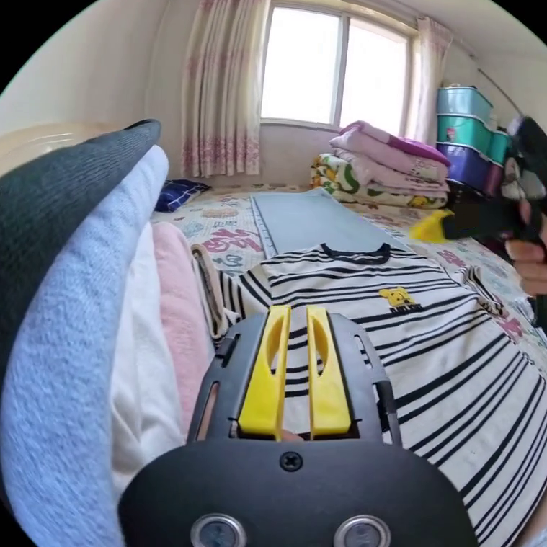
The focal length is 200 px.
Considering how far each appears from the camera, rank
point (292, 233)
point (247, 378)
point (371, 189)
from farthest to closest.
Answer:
point (371, 189), point (292, 233), point (247, 378)

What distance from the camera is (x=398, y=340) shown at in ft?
1.009

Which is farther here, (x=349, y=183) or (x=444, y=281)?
(x=349, y=183)

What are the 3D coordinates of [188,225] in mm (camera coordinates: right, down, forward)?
(-374, -214, 849)

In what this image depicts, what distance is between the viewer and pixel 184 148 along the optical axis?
1585 millimetres

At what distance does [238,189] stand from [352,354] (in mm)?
1809

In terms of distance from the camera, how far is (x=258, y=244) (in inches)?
26.84

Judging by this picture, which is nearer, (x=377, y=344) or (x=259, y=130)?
(x=377, y=344)

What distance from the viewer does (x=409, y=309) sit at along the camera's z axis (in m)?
0.374

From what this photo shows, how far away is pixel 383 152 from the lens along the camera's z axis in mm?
1116

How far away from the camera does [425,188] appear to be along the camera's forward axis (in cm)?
118.3

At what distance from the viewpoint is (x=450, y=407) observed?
0.184 meters

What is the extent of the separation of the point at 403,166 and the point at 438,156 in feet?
1.213

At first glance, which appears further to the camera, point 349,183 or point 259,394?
point 349,183

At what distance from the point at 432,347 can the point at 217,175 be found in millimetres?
1985

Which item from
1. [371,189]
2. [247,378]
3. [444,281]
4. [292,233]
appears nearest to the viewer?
[247,378]

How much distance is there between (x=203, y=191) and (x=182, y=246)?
61.80 inches

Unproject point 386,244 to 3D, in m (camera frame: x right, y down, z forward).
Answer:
(0.377, -0.107, 0.613)

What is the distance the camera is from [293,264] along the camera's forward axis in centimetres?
52.2

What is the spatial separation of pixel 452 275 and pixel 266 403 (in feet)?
2.626

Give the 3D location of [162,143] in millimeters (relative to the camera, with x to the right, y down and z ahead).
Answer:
(-1055, -1242, 1553)

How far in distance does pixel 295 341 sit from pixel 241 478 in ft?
0.967

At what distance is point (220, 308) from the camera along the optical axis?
318 mm
